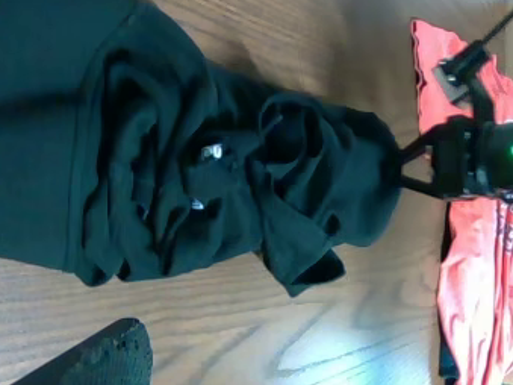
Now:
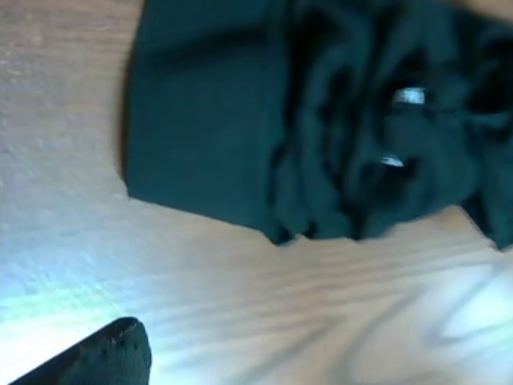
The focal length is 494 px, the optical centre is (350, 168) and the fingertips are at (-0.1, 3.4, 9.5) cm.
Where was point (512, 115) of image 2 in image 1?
[295, 167]
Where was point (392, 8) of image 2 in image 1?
[197, 80]
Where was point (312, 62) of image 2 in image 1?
[124, 122]
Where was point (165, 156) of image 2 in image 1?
out of view
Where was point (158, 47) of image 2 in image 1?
out of view
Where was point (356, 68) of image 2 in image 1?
[163, 128]
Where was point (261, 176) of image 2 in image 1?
[76, 220]
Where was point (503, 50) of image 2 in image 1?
[288, 110]
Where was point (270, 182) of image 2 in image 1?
[83, 226]
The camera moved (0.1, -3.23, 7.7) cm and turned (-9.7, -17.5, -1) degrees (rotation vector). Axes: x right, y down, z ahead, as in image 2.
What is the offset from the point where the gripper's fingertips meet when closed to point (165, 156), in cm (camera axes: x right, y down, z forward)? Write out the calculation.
Same point in image 1: out of view, so can't triangulate
Estimated depth ≈ 22.5 cm
Right of the camera = (x - centre x) * depth / focal length = (165 - 350) * 22.5 / 494 = -8.4 cm
Down from the camera = (y - centre y) * depth / focal length = (156 - 168) * 22.5 / 494 = -0.5 cm
From the fingertips = (right, down, depth) - fingertips = (-8.4, -0.5, 22.5) - (-0.1, 3.4, 9.5) = (-8.3, -3.9, 13.0) cm
Between the fingers? no
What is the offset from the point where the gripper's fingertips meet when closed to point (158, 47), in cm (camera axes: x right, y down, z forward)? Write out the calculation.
Same point in image 1: out of view, so can't triangulate
Estimated depth ≈ 22.7 cm
Right of the camera = (x - centre x) * depth / focal length = (158 - 350) * 22.7 / 494 = -8.8 cm
Down from the camera = (y - centre y) * depth / focal length = (47 - 168) * 22.7 / 494 = -5.6 cm
From the fingertips = (right, down, depth) - fingertips = (-8.8, -5.6, 22.7) - (-0.1, 3.4, 9.5) = (-8.7, -9.0, 13.2) cm
Between the fingers? no
